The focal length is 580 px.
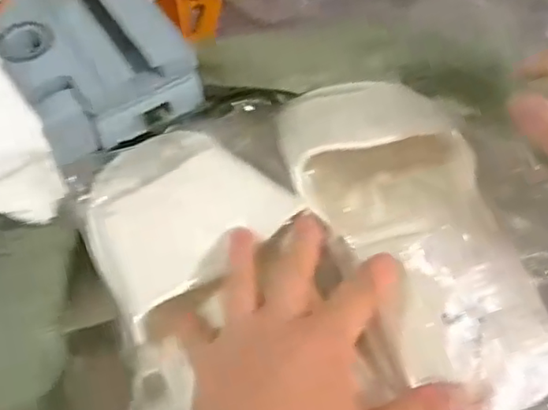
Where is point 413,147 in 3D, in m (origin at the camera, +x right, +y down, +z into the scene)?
(0.088, -0.037, 0.368)

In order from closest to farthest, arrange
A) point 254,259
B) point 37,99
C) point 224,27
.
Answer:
point 254,259 → point 37,99 → point 224,27

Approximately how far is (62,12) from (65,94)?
0.07m

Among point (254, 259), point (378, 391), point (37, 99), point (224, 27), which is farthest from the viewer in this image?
point (224, 27)

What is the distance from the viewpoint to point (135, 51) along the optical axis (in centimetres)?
39.7

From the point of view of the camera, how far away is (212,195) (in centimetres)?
36.7

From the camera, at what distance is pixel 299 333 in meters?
0.27

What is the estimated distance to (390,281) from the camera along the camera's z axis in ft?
1.02

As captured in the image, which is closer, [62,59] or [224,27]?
[62,59]

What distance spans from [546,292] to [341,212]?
0.12 meters

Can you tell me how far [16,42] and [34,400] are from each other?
0.23 m

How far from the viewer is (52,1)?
0.41 meters

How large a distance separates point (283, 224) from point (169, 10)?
829mm

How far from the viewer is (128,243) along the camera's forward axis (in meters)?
0.36

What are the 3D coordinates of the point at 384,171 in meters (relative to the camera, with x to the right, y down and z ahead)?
(0.070, -0.021, 0.371)

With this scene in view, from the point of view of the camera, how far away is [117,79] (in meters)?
0.39

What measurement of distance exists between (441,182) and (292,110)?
0.12 m

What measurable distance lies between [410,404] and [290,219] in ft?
0.41

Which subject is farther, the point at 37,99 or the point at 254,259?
the point at 37,99

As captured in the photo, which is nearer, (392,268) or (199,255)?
(392,268)

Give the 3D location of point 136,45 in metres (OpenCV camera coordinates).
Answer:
(-0.095, -0.111, 0.394)

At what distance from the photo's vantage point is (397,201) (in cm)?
36.5

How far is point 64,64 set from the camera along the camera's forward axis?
0.39m
